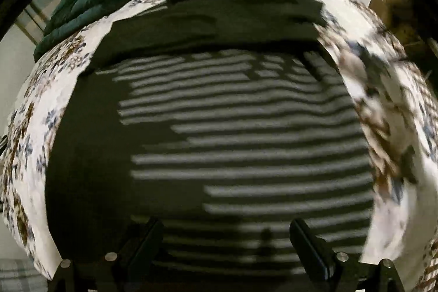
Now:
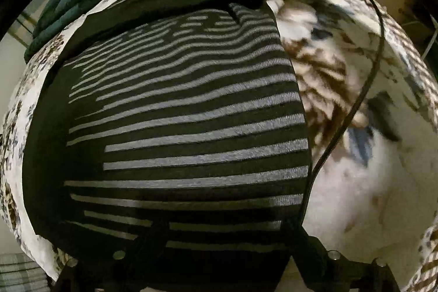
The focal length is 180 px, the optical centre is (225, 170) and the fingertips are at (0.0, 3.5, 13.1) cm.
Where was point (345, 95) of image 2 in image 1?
[390, 153]
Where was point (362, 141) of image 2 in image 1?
[398, 187]
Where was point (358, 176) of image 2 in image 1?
[395, 212]
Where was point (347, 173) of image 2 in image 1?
[389, 211]
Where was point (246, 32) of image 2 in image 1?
[328, 90]
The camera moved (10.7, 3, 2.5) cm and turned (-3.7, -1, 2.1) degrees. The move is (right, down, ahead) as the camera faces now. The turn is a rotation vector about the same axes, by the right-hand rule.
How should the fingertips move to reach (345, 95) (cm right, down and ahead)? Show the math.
Match in image 1: (390, 153)
Lens distortion: too large to triangulate
Estimated depth ≈ 13.5 cm
Right of the camera ≈ 11.7 cm
Down from the camera ≈ -7.2 cm
Offset = (right, down, depth) - fingertips = (11.7, -7.2, 13.5) - (0.0, 3.5, 13.1) = (11.7, -10.7, 0.4) cm
Between the fingers? no
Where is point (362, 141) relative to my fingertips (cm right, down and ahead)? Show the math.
Match in image 1: (398, 187)
Lens distortion: too large to triangulate
Estimated depth ≈ 12.2 cm
Right of the camera ≈ 11.9 cm
Down from the camera ≈ -2.5 cm
Offset = (right, down, depth) - fingertips = (11.9, -2.5, 12.2) - (0.0, 3.5, 13.1) = (11.9, -6.0, -0.9) cm
Between the fingers? no
